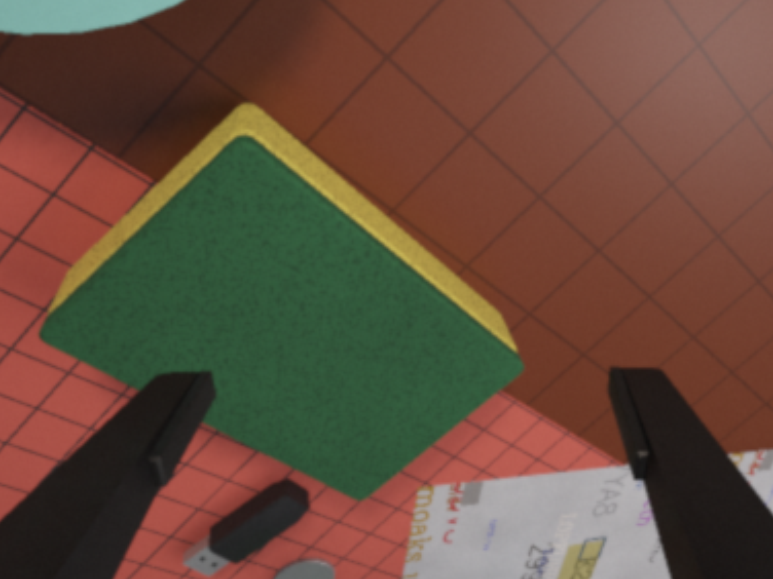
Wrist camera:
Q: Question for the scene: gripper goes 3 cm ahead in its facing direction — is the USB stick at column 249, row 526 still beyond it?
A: yes
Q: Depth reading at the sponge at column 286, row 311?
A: 15.8 cm
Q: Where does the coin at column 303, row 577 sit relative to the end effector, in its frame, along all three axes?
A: left 5.5 cm, down 15.8 cm and forward 8.7 cm
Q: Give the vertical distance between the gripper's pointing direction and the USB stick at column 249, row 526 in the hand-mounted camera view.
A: down 11.4 cm
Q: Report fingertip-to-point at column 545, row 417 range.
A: 15.0 cm
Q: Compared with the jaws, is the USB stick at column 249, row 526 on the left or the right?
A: left
